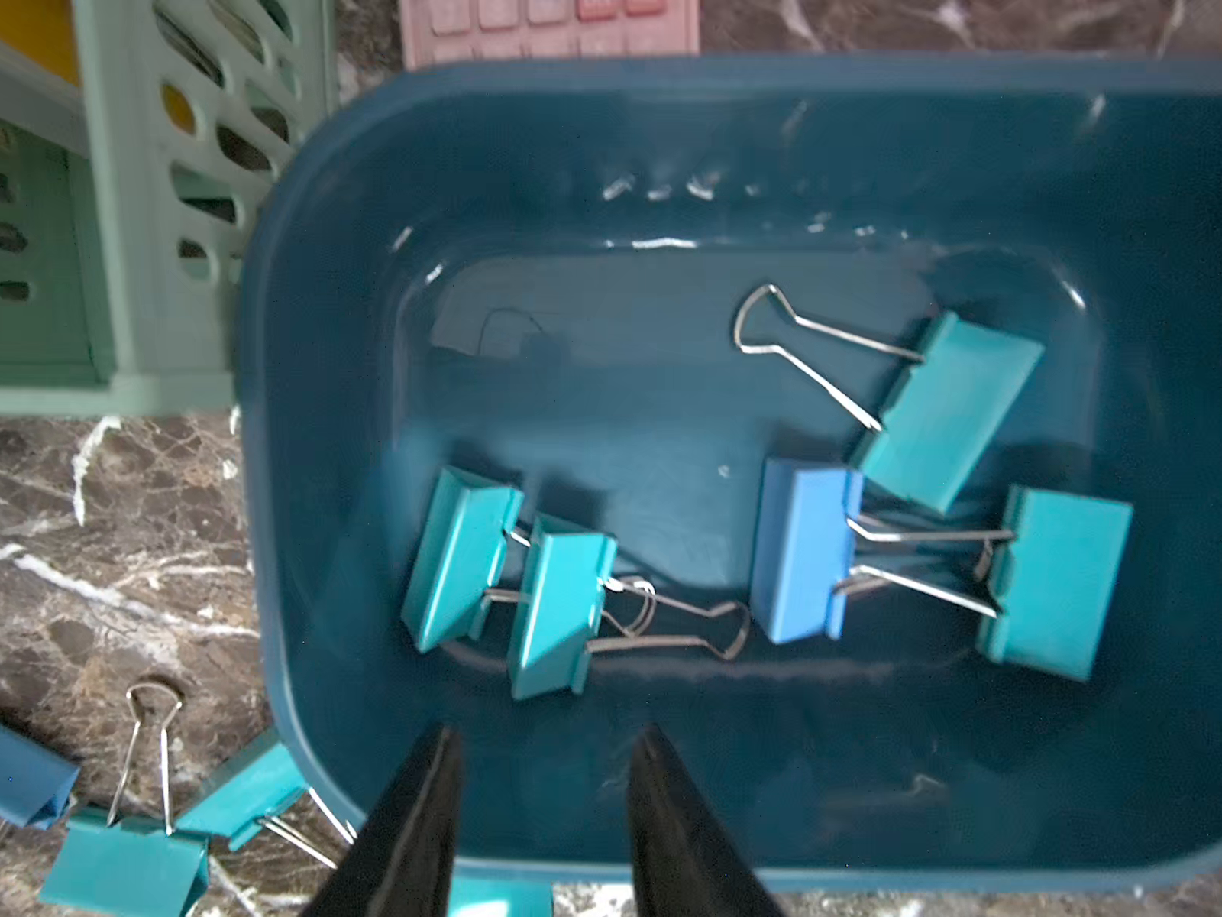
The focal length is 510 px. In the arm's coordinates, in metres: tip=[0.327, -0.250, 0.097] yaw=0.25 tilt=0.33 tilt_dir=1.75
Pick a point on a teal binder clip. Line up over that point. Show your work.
Teal binder clip: pixel (964, 380)
Going straight down, the gripper lands at: (537, 606)
Gap right in the picture ≈ 0.126 m
Gap up in the picture ≈ 0.064 m
Picture right, in the arm's axes = (cos(yaw), sin(yaw)) = (cos(0.25), sin(0.25)) = (0.969, 0.247)
Picture up, in the arm's axes = (-sin(yaw), cos(yaw)) = (-0.247, 0.969)
Move = gap right × picture right + gap up × picture up = 0.126 × (0.969, 0.247) + 0.064 × (-0.247, 0.969) = (0.106, 0.093) m
New position = tip + move = (0.327, -0.250) + (0.106, 0.093) = (0.433, -0.157) m
Length of the move = √(0.106² + 0.093²) = 0.141 m
Lined up already (within 0.02 m)? 0.141 ≥ 0.02, so no
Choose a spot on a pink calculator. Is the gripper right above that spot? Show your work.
Pink calculator: pixel (658, 33)
Going straight down, the gripper lands at: (537, 606)
Gap right in the picture ≈ 0.033 m
Gap up in the picture ≈ 0.149 m
Picture right, in the arm's axes = (cos(yaw), sin(yaw)) = (cos(0.25), sin(0.25)) = (0.969, 0.247)
Picture up, in the arm's axes = (-sin(yaw), cos(yaw)) = (-0.247, 0.969)
Move = gap right × picture right + gap up × picture up = 0.033 × (0.969, 0.247) + 0.149 × (-0.247, 0.969) = (-0.005, 0.153) m
New position = tip + move = (0.327, -0.250) + (-0.005, 0.153) = (0.322, -0.097) m
Length of the move = √((-0.005)² + 0.153²) = 0.153 m
Lined up (within 0.02 m)? 0.153 ≥ 0.02, so no
